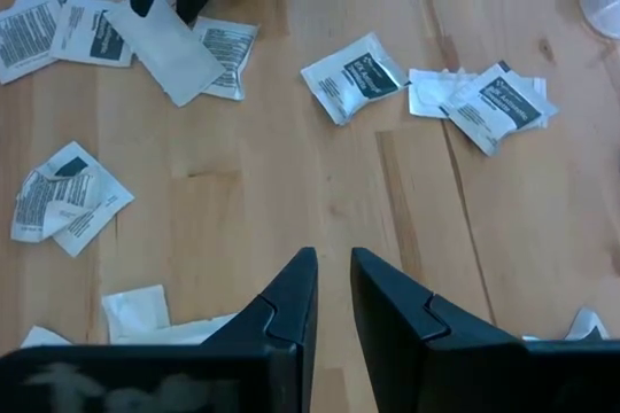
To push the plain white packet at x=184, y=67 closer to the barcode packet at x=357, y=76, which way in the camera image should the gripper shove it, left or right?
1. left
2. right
2. right
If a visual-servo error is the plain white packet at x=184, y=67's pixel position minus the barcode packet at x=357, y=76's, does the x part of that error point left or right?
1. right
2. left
2. left
